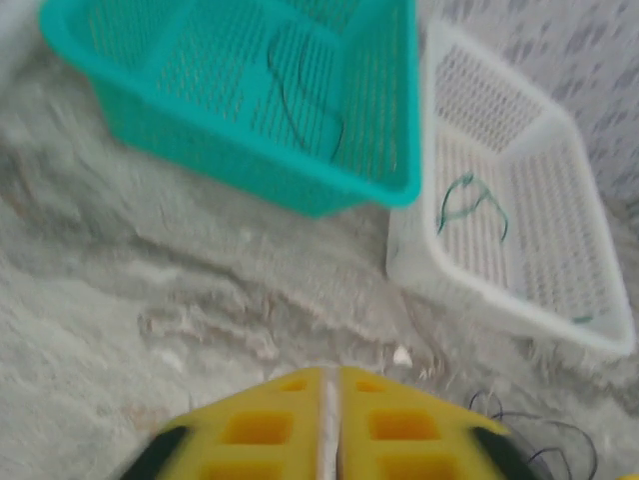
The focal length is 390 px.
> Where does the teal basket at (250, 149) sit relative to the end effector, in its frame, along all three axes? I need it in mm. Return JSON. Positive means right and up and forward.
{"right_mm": -49, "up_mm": 18, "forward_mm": 172}
